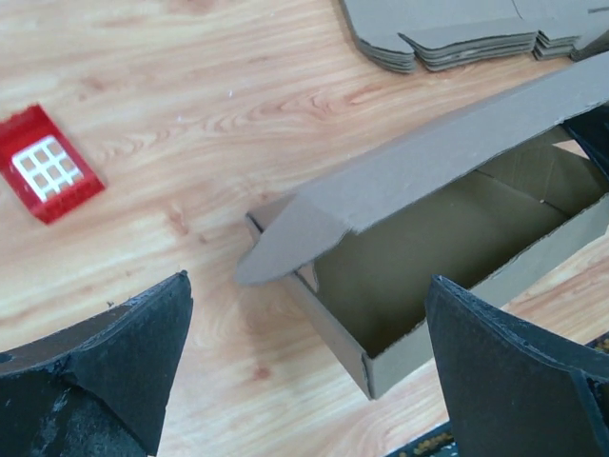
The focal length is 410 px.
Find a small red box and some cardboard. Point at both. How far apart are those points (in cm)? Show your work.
Small red box: pixel (51, 178), depth ≈ 40.2 cm
Cardboard: pixel (449, 32), depth ≈ 50.4 cm
Offset across the image ≈ 46.7 cm
Depth offset = 50.4 - 40.2 = 10.2 cm
Distance = sqrt(offset across the image^2 + depth offset^2) = sqrt(46.7^2 + 10.2^2) = 47.8 cm
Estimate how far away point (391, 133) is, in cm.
48.3
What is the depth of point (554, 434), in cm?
7.1
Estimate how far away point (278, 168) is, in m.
0.447
